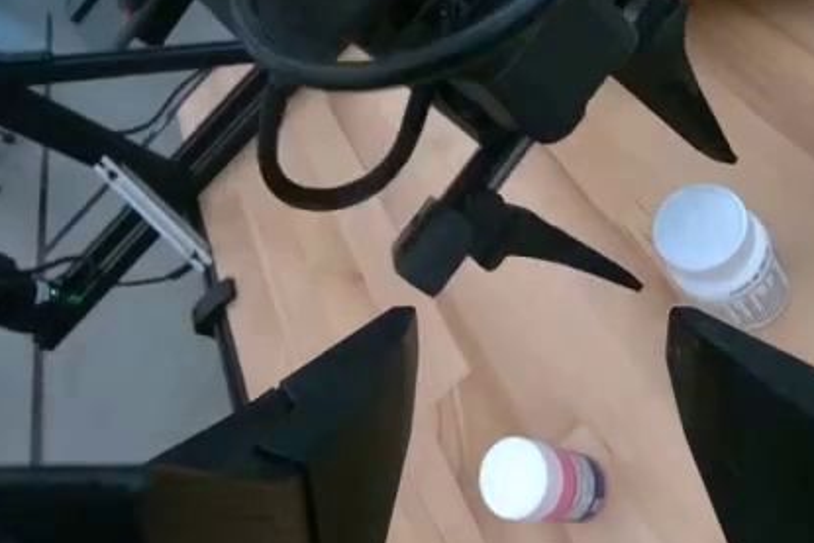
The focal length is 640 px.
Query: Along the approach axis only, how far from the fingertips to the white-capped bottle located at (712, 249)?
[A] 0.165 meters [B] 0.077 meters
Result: A
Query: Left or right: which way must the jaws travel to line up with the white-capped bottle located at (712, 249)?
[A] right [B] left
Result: A
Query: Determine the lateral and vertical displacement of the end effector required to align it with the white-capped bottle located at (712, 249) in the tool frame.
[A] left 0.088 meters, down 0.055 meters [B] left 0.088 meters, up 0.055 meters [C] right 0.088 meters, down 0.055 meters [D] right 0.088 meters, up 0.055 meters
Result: C
